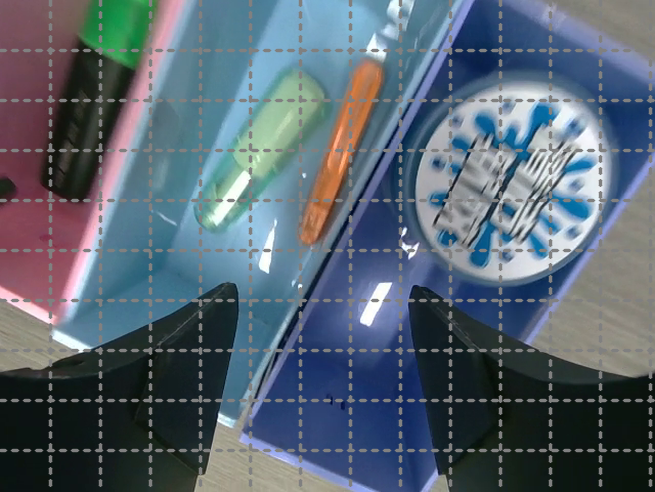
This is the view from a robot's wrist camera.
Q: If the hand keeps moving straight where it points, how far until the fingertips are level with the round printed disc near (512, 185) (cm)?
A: The round printed disc near (512, 185) is 1 cm ahead.
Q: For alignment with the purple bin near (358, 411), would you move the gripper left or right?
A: Right, as far as I can tell.
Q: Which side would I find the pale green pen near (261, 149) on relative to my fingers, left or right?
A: It's left for the pale green pen near (261, 149).
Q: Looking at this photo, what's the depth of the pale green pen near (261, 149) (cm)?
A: Its depth is about 18 cm.
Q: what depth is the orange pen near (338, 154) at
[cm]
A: Close to 17 cm.
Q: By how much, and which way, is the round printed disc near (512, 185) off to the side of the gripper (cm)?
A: Roughly 6 cm to the right.
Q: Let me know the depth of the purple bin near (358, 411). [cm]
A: 19 cm.
